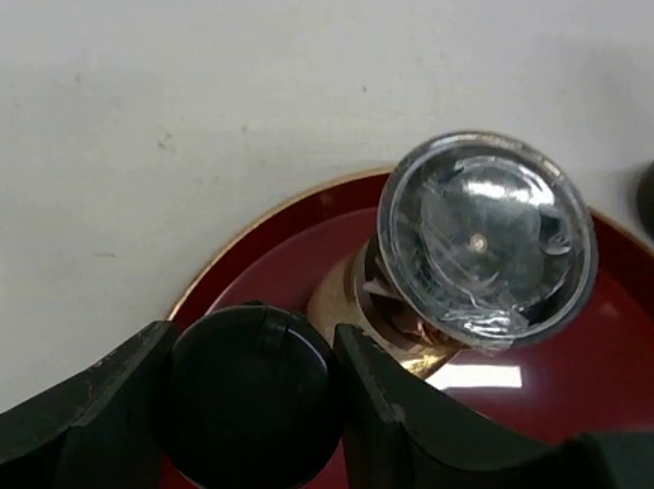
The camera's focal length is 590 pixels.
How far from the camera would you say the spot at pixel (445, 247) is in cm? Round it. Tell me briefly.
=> The spot at pixel (445, 247) lies at roughly 16 cm from the camera.
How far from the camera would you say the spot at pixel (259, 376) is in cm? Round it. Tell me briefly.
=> The spot at pixel (259, 376) lies at roughly 12 cm from the camera.
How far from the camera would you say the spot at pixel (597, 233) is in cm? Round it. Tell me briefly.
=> The spot at pixel (597, 233) lies at roughly 31 cm from the camera.
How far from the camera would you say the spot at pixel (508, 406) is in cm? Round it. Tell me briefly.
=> The spot at pixel (508, 406) lies at roughly 29 cm from the camera.
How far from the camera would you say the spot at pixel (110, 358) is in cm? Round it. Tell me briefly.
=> The spot at pixel (110, 358) lies at roughly 11 cm from the camera.
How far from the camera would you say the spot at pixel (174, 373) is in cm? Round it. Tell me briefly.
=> The spot at pixel (174, 373) lies at roughly 12 cm from the camera.
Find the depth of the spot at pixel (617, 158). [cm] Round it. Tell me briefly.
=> Seen from the camera, the spot at pixel (617, 158) lies at a depth of 36 cm.
